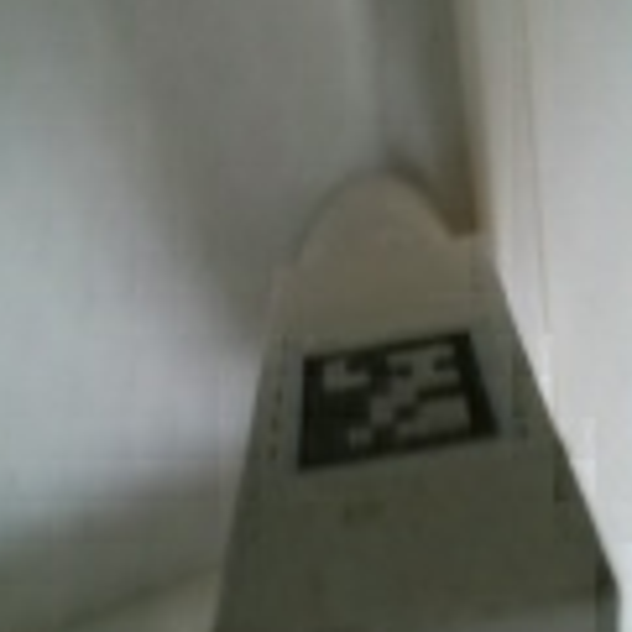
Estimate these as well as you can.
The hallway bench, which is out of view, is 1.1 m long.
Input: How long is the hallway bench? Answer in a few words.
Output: 1.1 m
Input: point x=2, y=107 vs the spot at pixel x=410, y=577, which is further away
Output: point x=2, y=107
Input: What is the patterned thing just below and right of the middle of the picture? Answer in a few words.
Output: A square fiducial marker
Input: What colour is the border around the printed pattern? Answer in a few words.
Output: Black or very dark
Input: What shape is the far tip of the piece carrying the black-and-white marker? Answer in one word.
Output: Rounded
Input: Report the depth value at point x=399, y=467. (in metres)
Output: I'd say 0.071m.
